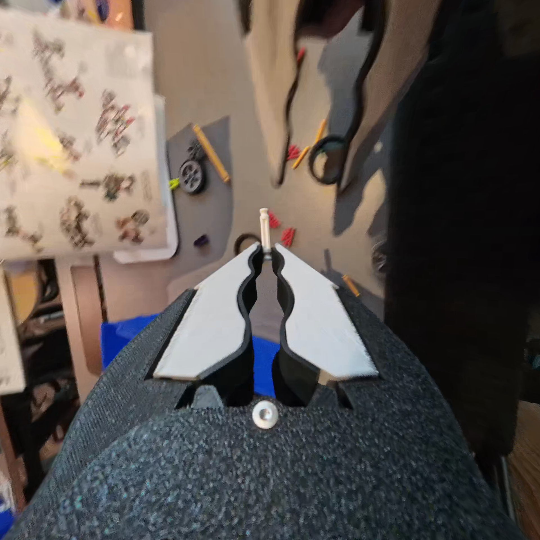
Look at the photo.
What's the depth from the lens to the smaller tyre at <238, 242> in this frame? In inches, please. That's 11.6 in.
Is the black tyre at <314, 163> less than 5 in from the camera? No.
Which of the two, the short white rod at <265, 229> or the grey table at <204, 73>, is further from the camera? Farther: the grey table
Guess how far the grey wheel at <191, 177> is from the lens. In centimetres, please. 31.3 cm.
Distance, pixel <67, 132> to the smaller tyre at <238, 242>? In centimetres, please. Best guess: 18.3 cm.
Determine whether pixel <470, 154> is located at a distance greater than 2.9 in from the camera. Yes.
